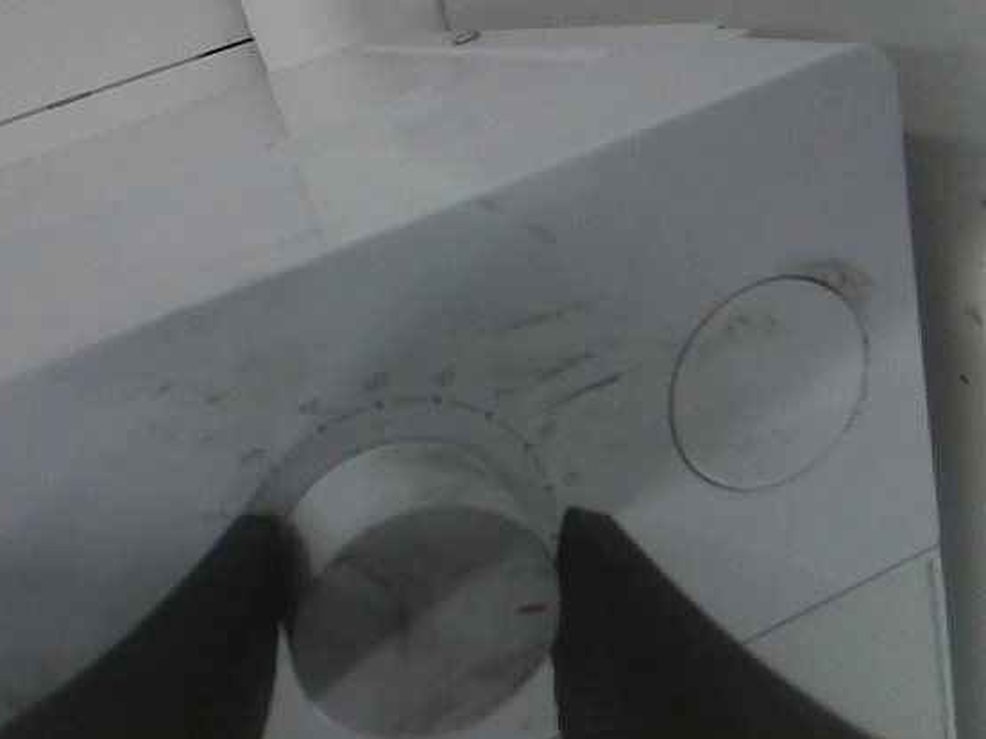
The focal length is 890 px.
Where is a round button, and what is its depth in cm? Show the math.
Position in the image: (768, 382)
Opposite edges: (703, 477), (833, 290)
Apparent size = √((833 - 703)² + (477 - 290)²) = 228 px
Actual size ≈ 3.5 cm
Distance from the camera = focal length · actual size / apparent size = 890 · 3.5 / 228 = 13.7 cm
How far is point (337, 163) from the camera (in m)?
0.161
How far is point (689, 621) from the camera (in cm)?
9.0
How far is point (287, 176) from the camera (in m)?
0.162
